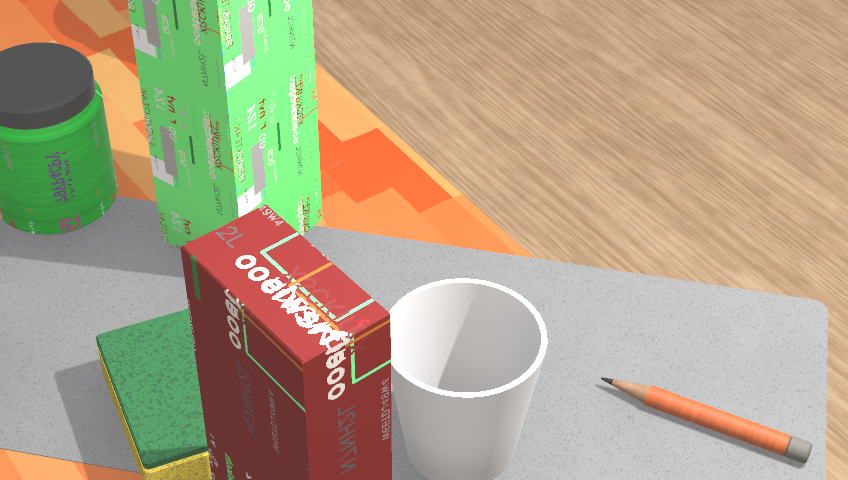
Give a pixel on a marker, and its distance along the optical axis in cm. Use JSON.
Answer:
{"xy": [717, 420], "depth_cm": 78.4}

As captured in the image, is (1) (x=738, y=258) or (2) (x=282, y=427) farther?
(1) (x=738, y=258)

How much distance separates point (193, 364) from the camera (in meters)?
0.781

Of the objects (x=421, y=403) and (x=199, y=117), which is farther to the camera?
(x=199, y=117)

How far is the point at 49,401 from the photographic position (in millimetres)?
803

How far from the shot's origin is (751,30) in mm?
2400

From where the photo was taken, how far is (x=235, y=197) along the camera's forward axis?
2.710 ft

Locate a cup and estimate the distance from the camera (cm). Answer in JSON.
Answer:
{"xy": [465, 358], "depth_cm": 78.1}

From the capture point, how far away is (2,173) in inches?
34.16

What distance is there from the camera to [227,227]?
2.063 ft

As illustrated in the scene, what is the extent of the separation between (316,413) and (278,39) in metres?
0.269

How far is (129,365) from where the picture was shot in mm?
780

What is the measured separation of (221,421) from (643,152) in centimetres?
156.0

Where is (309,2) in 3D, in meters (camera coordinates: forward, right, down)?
(0.807, -0.062, -0.128)

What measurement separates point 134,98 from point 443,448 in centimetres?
39.2

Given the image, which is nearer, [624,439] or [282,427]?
[282,427]

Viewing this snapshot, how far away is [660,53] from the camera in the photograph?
92.53 inches

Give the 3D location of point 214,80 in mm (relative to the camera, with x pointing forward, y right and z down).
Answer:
(777, -109, -83)

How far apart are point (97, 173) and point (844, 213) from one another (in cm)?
141.5
